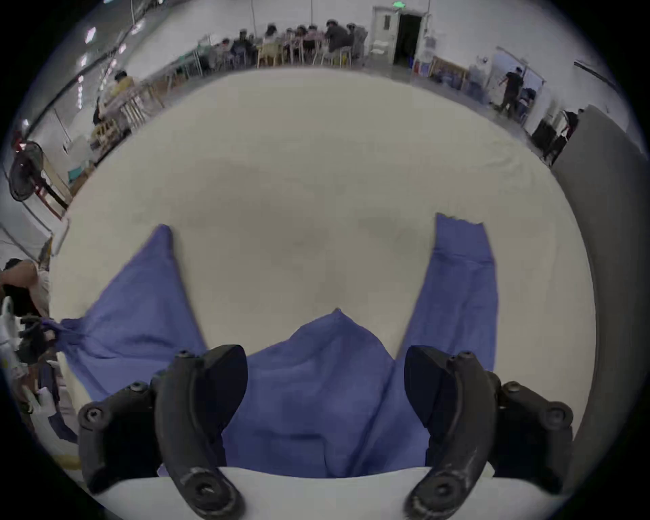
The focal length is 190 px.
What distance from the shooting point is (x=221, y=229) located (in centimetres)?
20.9

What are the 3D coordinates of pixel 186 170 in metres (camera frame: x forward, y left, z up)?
(0.270, 0.258, 0.167)

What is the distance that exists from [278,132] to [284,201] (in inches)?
7.68

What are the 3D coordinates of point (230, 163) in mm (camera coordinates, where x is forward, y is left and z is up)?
(269, 157, 160)

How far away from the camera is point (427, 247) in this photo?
0.655 feet

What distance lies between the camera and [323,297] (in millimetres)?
175

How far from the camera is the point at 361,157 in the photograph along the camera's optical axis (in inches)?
10.69

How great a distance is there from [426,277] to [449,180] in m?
0.19

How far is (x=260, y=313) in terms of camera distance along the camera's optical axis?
0.549 feet

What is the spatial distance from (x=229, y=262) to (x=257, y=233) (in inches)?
1.75

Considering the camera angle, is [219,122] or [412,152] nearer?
[412,152]

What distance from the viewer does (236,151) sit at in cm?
28.4

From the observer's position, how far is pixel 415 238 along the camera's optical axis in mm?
205

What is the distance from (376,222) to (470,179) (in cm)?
23.5

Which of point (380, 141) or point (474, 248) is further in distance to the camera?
point (380, 141)

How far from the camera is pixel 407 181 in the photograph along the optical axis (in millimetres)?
249

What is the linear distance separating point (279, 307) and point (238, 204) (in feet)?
0.48

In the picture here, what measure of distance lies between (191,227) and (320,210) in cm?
17.1

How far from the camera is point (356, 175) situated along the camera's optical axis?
0.25m

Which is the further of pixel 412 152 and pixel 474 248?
pixel 412 152

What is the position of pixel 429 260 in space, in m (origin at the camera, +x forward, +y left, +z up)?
(0.194, -0.117, 0.000)

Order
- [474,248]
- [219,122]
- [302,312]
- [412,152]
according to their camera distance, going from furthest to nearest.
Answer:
[219,122], [412,152], [474,248], [302,312]

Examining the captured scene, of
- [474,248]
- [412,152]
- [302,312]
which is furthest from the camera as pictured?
[412,152]
